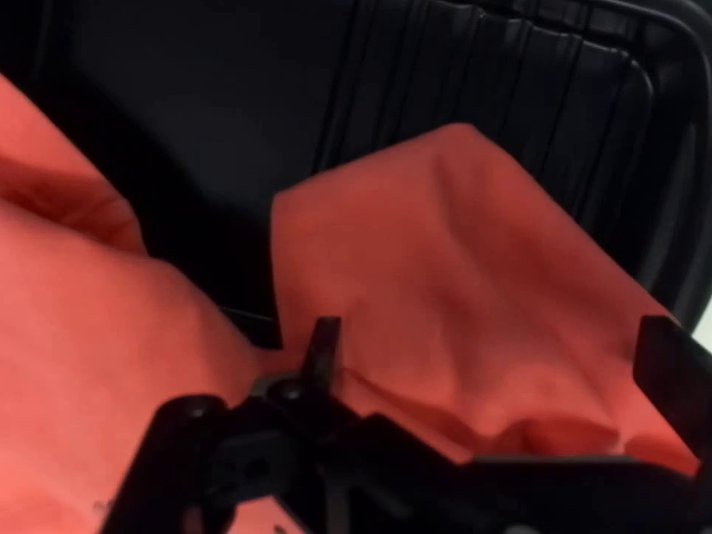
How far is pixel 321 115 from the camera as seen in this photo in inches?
7.52

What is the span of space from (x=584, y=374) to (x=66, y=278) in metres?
0.14

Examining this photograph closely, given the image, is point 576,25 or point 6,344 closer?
point 6,344

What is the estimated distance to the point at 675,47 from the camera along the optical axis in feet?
0.52

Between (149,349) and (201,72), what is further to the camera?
(201,72)

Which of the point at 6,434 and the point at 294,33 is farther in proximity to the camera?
the point at 294,33

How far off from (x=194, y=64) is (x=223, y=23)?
0.02m

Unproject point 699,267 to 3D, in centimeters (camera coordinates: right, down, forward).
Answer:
(10.5, 0.0, 16.2)

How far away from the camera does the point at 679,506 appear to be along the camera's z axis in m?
0.07

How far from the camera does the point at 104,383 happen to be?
144 millimetres

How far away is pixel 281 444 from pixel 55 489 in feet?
0.28

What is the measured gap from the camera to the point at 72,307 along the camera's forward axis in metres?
0.14

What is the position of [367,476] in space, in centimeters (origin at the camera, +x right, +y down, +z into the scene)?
(0.2, 3.3, 8.6)

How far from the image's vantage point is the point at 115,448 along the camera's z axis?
0.15 m

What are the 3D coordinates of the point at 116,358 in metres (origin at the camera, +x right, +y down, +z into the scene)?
(-0.062, 0.024, 0.143)

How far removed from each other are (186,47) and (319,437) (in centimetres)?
15.1

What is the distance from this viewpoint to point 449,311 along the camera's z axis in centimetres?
16.0

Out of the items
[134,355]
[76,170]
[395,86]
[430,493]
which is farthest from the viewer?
[395,86]

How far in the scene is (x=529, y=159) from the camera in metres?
0.19

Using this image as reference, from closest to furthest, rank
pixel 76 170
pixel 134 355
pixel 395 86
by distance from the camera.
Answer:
1. pixel 134 355
2. pixel 76 170
3. pixel 395 86

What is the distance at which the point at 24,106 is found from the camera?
16.3 centimetres

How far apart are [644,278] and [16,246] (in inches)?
7.08

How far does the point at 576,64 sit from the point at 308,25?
91 millimetres
